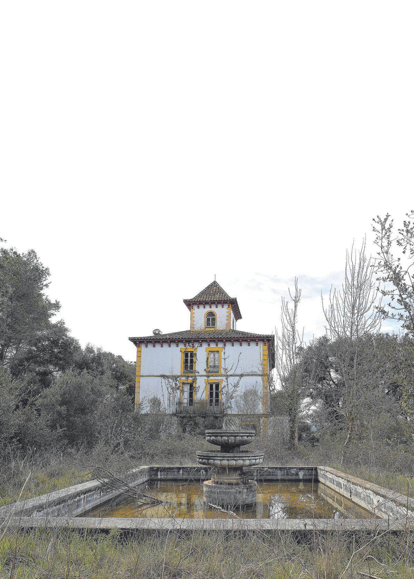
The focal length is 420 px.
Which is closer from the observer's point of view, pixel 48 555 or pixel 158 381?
pixel 48 555

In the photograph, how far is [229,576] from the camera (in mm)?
3457

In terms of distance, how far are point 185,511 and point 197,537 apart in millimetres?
3099

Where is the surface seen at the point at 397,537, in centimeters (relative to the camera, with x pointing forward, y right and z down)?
(453, 204, 267)

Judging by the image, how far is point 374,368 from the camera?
16875 millimetres

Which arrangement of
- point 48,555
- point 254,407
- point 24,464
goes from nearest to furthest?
point 48,555 < point 24,464 < point 254,407

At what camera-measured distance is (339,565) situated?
3574 millimetres

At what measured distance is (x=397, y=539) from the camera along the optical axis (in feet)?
14.5

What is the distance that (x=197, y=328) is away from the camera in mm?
32531

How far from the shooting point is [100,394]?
65.2ft

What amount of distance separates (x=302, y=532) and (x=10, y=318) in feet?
67.8

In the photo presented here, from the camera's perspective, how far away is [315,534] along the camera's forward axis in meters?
4.70

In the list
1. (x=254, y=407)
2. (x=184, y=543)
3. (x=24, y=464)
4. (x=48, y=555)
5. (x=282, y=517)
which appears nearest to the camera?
(x=48, y=555)

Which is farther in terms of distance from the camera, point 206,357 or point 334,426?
point 206,357

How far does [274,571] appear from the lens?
3623 mm

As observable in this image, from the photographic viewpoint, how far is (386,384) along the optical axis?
61.3ft

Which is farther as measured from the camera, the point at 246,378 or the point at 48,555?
the point at 246,378

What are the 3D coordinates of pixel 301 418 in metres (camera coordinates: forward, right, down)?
(18.55, 4.13, 5.66)

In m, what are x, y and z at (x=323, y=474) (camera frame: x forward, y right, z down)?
(10.52, 2.91, 4.61)

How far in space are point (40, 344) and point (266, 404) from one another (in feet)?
47.0

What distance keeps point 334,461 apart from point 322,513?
633cm

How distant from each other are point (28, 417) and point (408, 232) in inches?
479

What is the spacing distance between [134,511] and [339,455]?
9.38 metres
